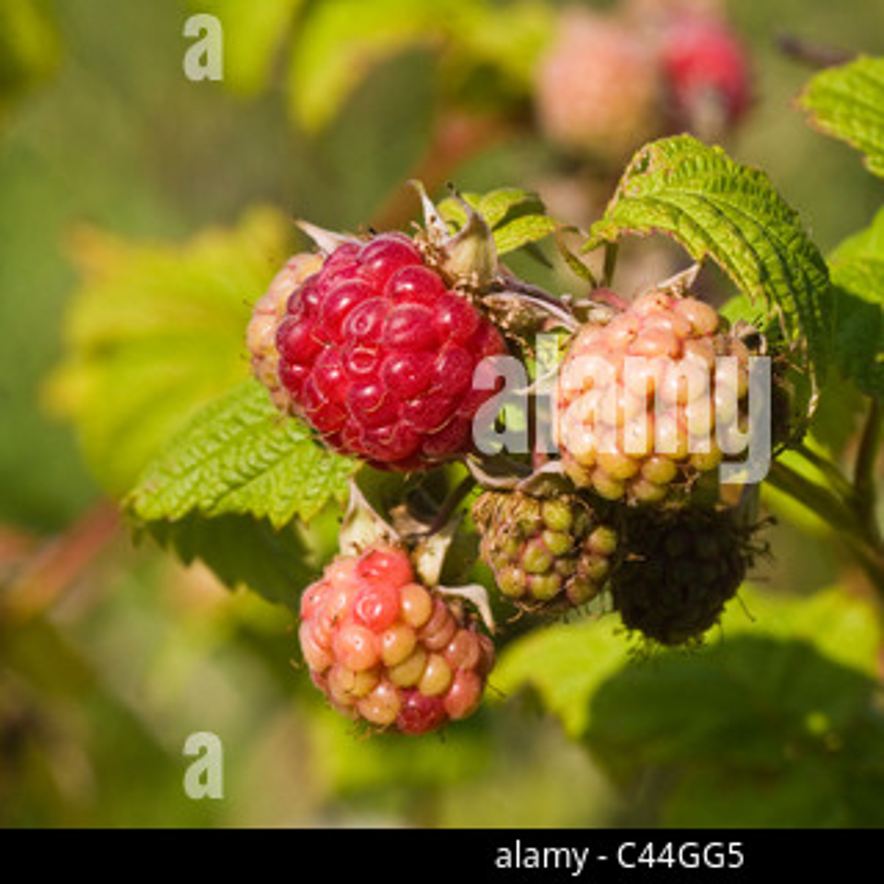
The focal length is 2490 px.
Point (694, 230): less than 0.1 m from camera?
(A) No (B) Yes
A
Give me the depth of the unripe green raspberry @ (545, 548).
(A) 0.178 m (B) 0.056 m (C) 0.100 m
A
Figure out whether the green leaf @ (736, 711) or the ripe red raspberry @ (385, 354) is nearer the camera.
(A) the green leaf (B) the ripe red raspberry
B
